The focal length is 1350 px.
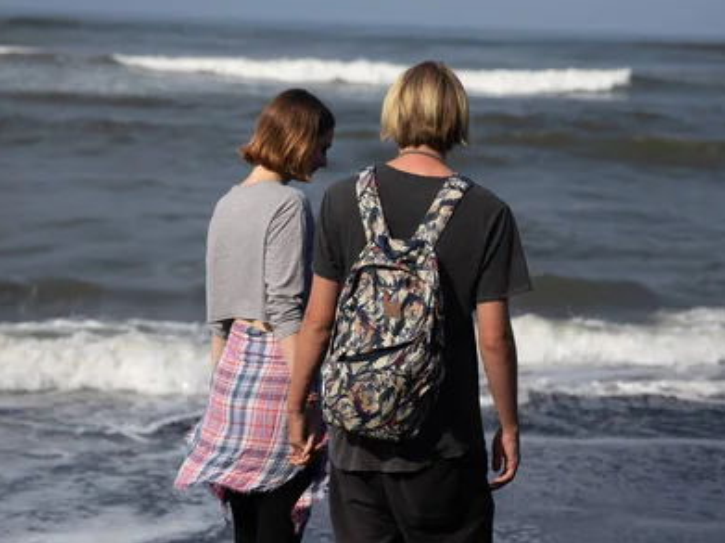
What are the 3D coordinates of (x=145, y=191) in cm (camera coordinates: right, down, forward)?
(-238, -87, 1496)

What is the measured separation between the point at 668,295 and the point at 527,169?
23.0 ft

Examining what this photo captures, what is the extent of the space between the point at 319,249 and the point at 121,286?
7.76 metres

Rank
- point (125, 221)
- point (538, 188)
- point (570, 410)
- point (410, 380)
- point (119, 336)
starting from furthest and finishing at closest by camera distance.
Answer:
point (538, 188) → point (125, 221) → point (119, 336) → point (570, 410) → point (410, 380)

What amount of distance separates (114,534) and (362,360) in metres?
2.50

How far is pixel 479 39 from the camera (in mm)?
66651

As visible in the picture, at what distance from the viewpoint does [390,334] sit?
295 cm

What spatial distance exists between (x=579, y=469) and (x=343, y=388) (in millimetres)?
3332

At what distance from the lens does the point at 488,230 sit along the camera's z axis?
3007 millimetres

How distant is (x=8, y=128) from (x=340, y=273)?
17.1 metres

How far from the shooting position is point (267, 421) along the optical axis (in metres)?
3.48

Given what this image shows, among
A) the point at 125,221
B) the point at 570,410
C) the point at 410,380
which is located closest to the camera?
the point at 410,380

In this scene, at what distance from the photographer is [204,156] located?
58.8ft

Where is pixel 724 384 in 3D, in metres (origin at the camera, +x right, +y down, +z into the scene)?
(2.13, 0.67, 7.84)

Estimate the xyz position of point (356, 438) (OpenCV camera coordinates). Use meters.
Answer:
(-0.01, 0.38, 3.08)

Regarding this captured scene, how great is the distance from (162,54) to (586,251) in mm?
28010

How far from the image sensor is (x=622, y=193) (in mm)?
16249

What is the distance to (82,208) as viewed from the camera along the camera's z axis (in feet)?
44.9

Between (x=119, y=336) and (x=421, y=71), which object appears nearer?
(x=421, y=71)

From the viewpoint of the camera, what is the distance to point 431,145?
3.09m

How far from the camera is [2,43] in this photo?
3848 centimetres

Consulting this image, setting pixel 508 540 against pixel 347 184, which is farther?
pixel 508 540

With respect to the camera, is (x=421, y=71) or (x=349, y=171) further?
(x=349, y=171)
